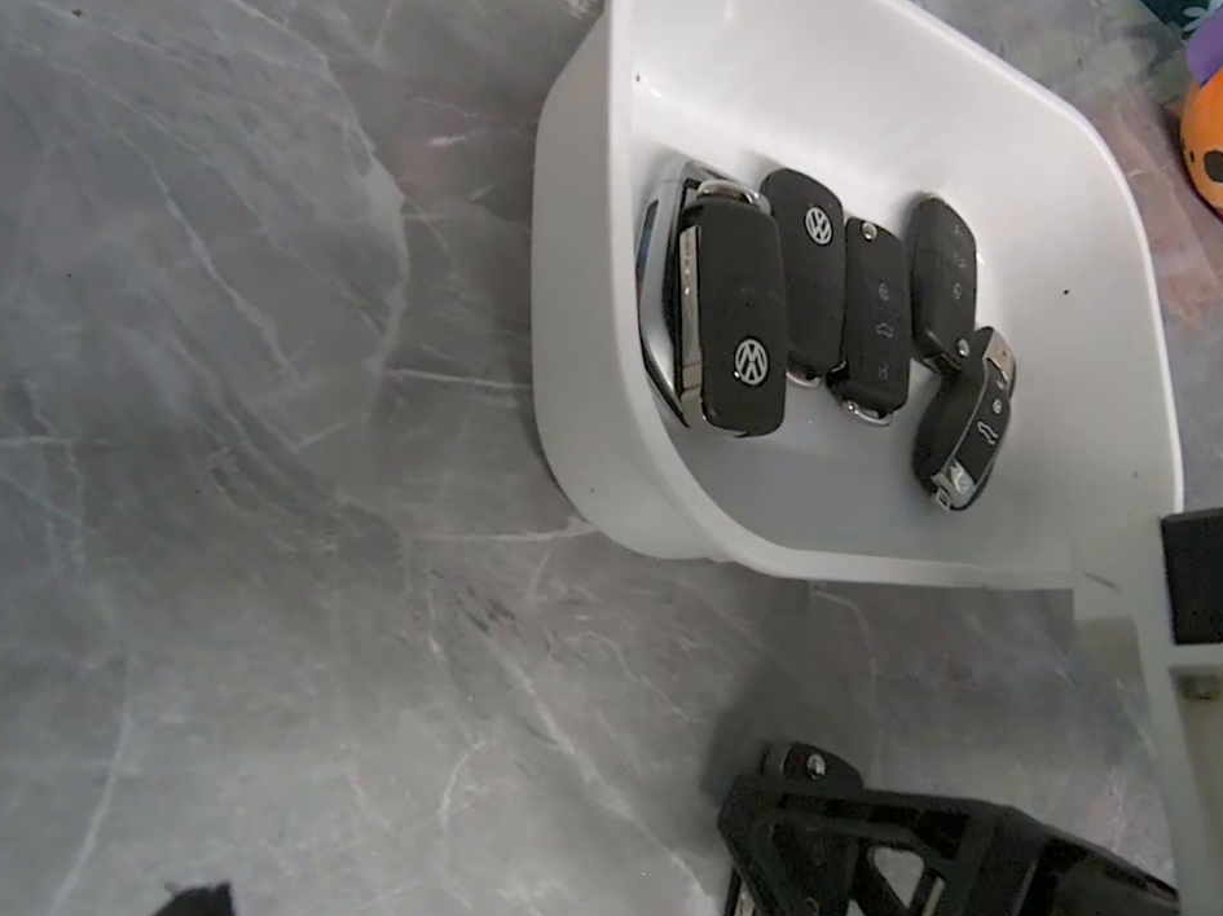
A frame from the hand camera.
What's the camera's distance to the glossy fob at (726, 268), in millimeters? Around 249 millimeters.
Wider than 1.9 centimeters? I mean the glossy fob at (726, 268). yes
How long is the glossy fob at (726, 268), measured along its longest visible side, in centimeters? About 7.2 centimeters, I think.
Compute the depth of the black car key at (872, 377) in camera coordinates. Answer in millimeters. 290 millimeters.
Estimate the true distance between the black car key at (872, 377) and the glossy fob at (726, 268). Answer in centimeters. I get 7.1 centimeters.
